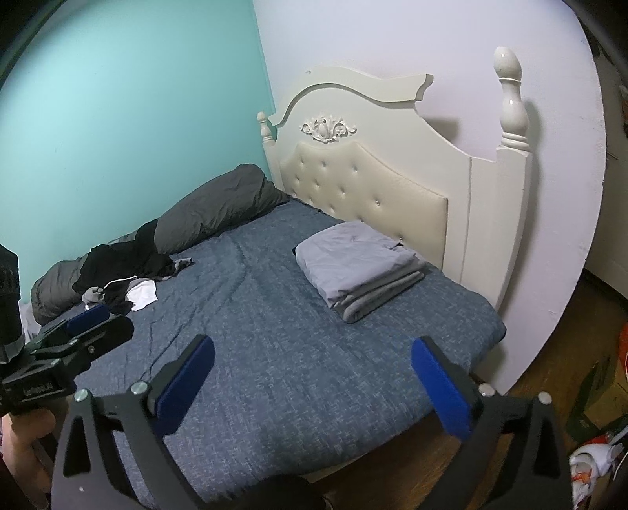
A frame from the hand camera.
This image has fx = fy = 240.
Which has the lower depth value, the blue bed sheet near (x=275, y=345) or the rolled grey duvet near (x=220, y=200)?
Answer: The blue bed sheet
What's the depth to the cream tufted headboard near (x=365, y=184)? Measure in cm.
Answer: 73.9 cm
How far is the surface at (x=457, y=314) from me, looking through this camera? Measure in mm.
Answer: 456 mm
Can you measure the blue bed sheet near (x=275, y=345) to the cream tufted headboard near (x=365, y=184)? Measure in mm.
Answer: 557 mm
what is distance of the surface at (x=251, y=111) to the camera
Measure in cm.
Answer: 117.6 cm
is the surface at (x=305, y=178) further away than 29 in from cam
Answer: Yes
